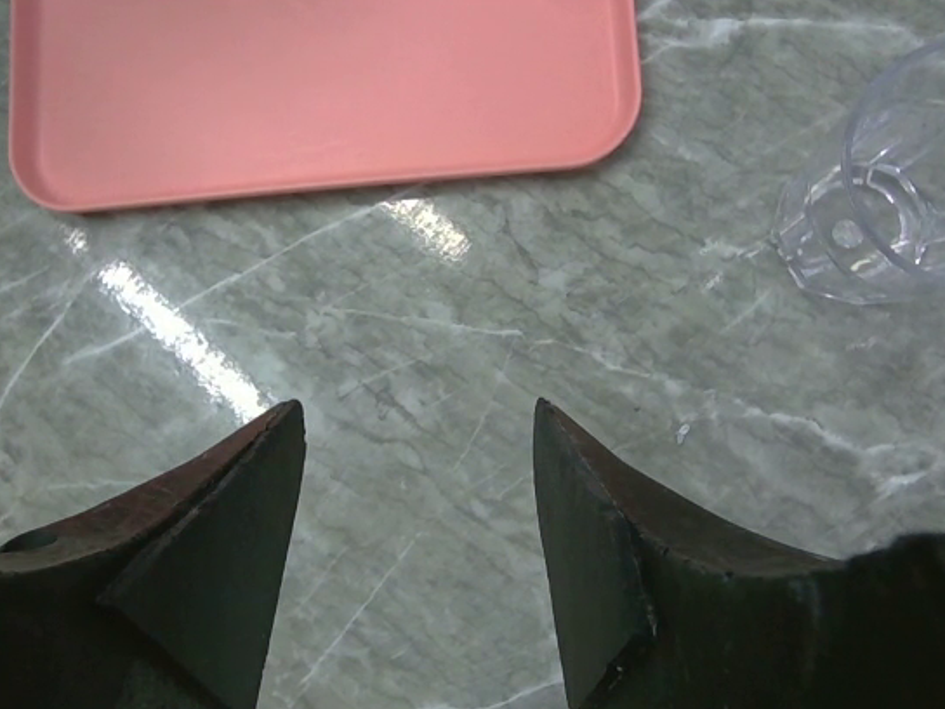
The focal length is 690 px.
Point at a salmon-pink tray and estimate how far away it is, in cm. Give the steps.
Position in the image: (200, 59)
Edge pixels: (13, 66), (638, 66)
Size in pixels = 638 - 13 = 625 px
Actual size ≈ 31.1 cm
Depth = focal length · actual size / size in pixels = 690 · 31.1 / 625 = 34.3 cm
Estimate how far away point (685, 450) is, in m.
0.300
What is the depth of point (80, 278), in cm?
34.1
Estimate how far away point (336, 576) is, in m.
0.313
